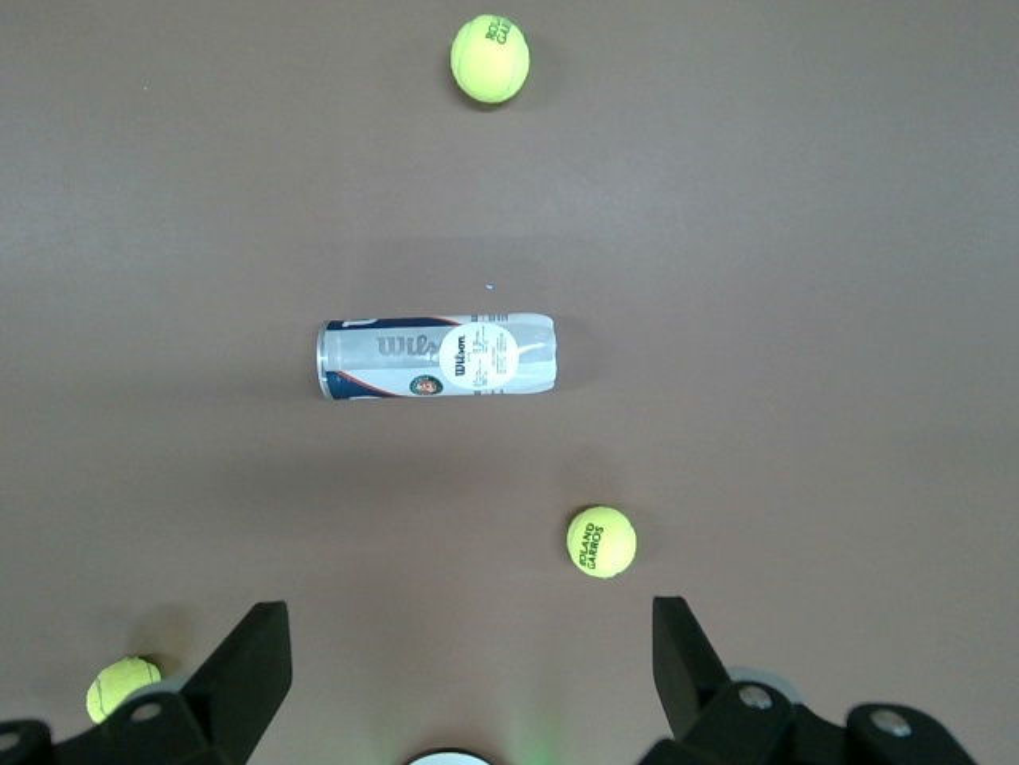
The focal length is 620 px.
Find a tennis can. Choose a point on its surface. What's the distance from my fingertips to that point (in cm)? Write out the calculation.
Where the fingertips would meet: pixel (472, 609), depth ~ 16.4 cm
Tennis can: pixel (440, 357), depth ~ 53.9 cm
Ahead = object depth - fingertip depth = 53.9 - 16.4 = 37.5 cm
Right of the fingertips ~ -5.3 cm
Down from the fingertips ~ -8.3 cm
Distance = sqrt(ahead**2 + right**2 + down**2) = sqrt(37.5**2 + (-5.3)**2 + (-8.3)**2) = 38.8 cm
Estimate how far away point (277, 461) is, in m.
0.629
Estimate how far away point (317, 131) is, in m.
0.572
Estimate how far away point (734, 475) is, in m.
0.641
